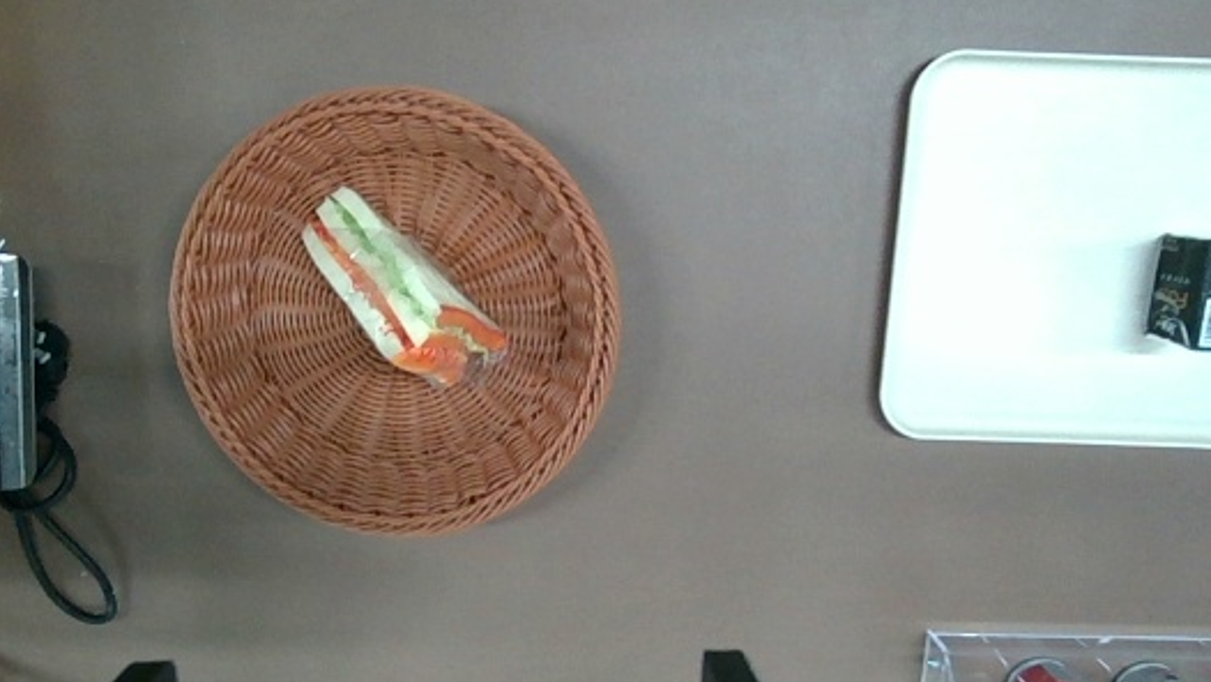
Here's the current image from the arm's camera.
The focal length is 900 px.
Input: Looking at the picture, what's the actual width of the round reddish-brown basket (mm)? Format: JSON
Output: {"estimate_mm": 292}
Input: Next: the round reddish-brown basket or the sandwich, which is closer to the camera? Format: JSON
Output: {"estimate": "sandwich"}
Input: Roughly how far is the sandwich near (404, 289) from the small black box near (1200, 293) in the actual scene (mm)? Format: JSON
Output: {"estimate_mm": 511}
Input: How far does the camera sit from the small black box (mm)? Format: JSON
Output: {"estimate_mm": 577}
